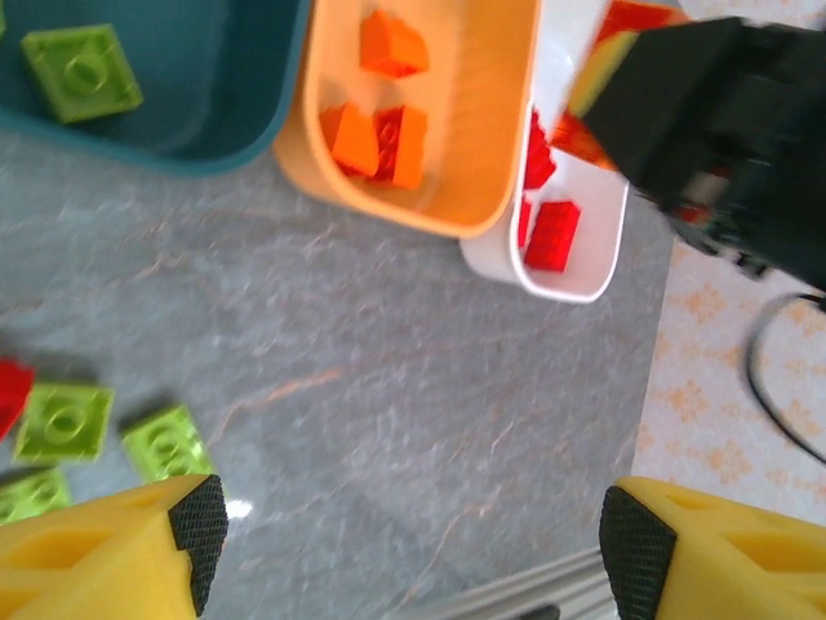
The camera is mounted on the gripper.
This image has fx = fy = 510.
<question>Tell me: right or left, which direction moves the gripper toward the orange brick at 394,51?</question>
<answer>Left</answer>
<question>Does the gripper lie to the left of the green brick at 81,67?</question>
<answer>No</answer>
<question>Quick question: up or down in the image to get the gripper away from the orange brick at 394,51?</question>
<answer>Down</answer>
<question>relative to the camera, is the green brick at 81,67 farther or closer than the orange brick at 394,51?</question>
<answer>Closer</answer>
